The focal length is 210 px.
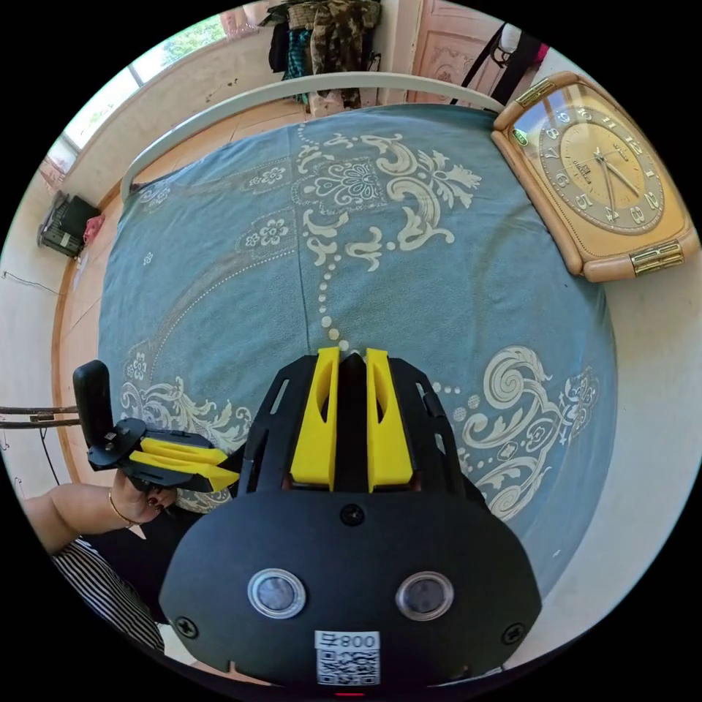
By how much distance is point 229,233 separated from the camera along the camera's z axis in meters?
0.216

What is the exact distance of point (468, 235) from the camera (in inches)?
8.31

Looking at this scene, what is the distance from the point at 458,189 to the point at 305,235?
232 mm

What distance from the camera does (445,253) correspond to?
21.1 centimetres

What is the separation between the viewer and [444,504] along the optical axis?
0.151 feet

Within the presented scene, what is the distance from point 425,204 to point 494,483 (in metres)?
0.373

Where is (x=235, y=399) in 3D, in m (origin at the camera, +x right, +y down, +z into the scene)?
(-0.135, 0.048, 0.207)

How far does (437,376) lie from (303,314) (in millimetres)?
156

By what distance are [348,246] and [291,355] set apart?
0.137 metres

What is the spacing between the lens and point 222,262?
214mm

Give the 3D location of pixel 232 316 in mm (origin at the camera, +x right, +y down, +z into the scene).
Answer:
(-142, -47, 211)

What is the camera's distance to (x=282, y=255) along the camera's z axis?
8.40 inches

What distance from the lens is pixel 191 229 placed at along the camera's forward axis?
8.54 inches

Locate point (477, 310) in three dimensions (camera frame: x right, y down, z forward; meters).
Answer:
(0.142, -0.054, 0.207)

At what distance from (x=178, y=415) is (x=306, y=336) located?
20.9cm

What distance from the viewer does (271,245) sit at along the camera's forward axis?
21.4cm

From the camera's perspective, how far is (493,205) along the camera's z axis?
21.2 centimetres

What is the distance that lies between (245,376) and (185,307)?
13.4 centimetres
